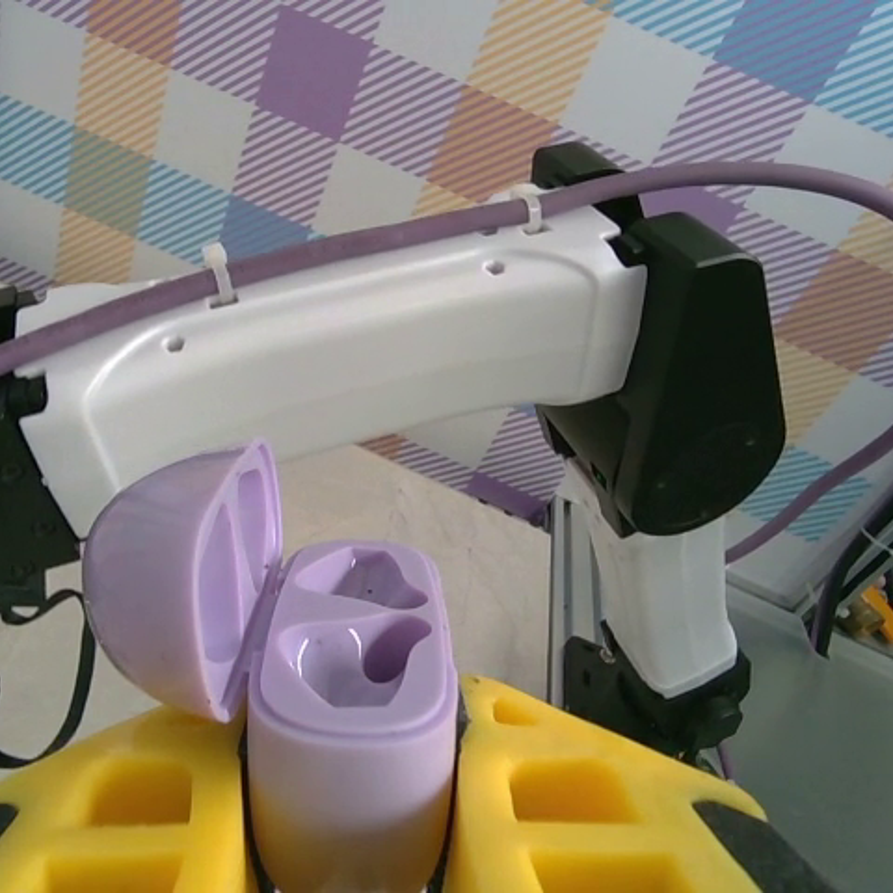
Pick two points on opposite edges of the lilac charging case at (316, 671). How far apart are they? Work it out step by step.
Actual span: about 4.6 cm
Endpoints: (166, 468), (442, 842)
Span in pixels = sqrt((442 - 166)^2 + (842 - 468)^2) = 465 px
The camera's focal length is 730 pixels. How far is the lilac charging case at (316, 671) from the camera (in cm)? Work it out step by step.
Distance = focal length * actual span / span in pixels = 730 * 4.6 / 465 = 7.2 cm
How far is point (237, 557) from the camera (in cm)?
7.9
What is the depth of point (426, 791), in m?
0.06
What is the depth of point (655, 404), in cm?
22.8
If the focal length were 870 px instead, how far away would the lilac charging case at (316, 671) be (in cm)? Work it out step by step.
Distance = focal length * actual span / span in pixels = 870 * 4.6 / 465 = 8.6 cm
